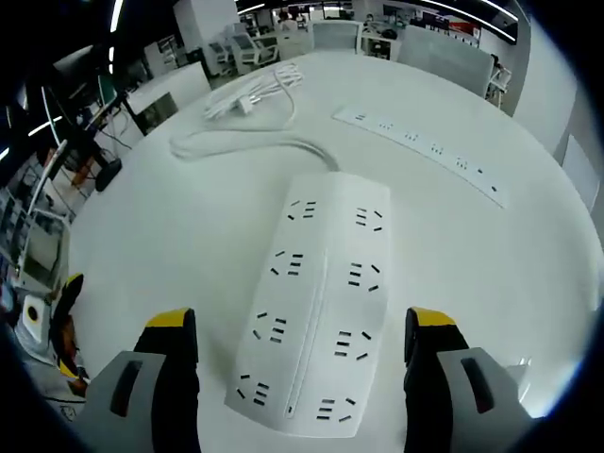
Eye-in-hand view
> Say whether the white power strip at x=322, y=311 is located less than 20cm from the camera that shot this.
Yes
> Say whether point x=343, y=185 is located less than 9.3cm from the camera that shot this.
No
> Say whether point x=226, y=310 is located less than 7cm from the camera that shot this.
No
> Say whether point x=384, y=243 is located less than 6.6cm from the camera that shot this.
No
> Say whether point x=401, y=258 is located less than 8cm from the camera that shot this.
No
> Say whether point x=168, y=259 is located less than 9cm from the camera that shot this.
No
